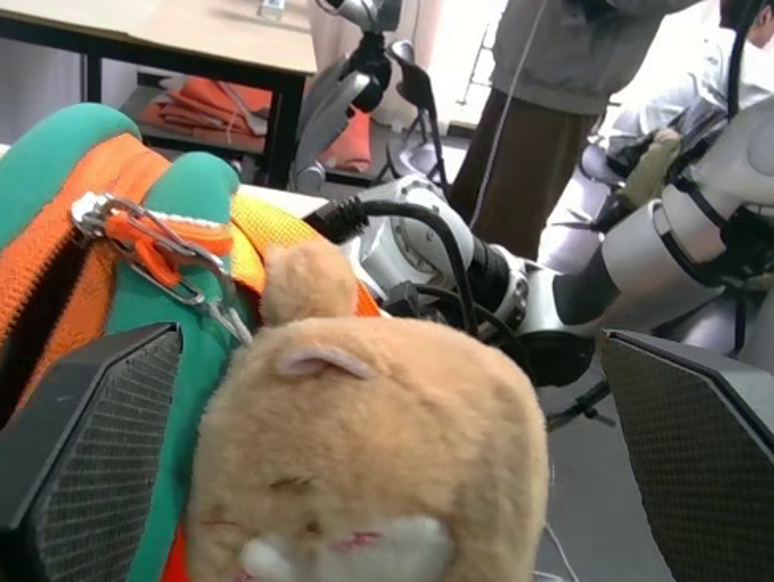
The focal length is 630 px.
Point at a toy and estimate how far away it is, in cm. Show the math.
Location: (368, 501)
Opposite edges: (196, 453), (546, 496)
Size in pixels = sqrt((546 - 196)**2 + (496 - 453)**2) = 353 px
Physical size ~ 6.5 cm
Depth = focal length * physical size / size in pixels = 630 * 6.5 / 353 = 11.6 cm
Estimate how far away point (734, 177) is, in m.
0.32
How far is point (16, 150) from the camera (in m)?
0.13
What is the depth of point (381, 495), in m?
0.11
